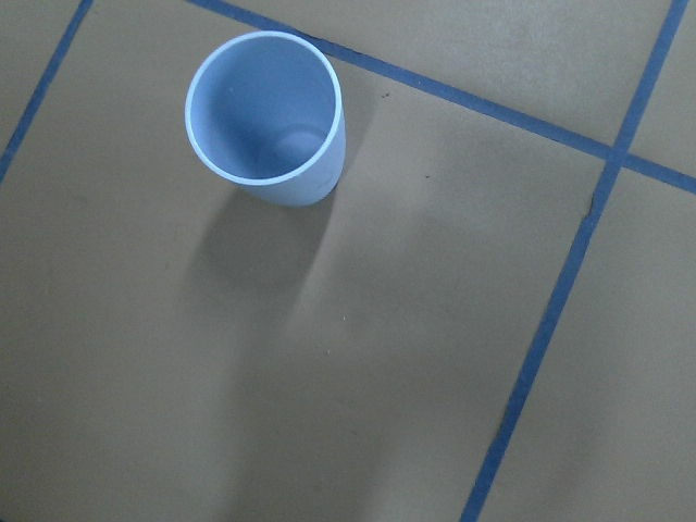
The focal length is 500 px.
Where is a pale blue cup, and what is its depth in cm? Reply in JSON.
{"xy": [264, 108], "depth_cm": 31.5}
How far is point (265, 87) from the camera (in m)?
0.295
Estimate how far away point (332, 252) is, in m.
0.342
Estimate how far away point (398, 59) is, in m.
0.354
